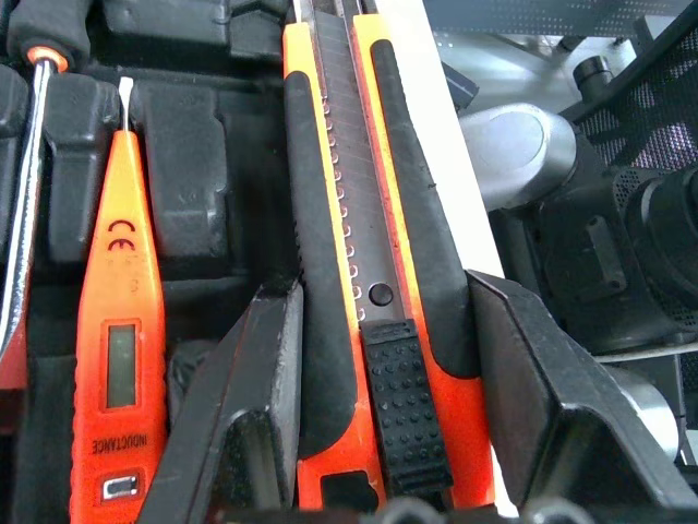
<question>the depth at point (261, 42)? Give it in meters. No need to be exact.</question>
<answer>0.13 m from the camera.</answer>
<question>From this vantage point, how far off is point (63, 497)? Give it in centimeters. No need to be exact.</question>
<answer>The camera is 8 cm from point (63, 497).</answer>
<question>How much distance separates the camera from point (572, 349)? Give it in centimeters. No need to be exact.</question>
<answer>About 7 cm from the camera.</answer>
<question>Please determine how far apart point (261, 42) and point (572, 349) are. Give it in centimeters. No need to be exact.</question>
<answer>They're about 12 cm apart.</answer>
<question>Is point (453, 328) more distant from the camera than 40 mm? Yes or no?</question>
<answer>yes</answer>
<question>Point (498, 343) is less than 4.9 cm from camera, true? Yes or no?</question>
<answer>no</answer>
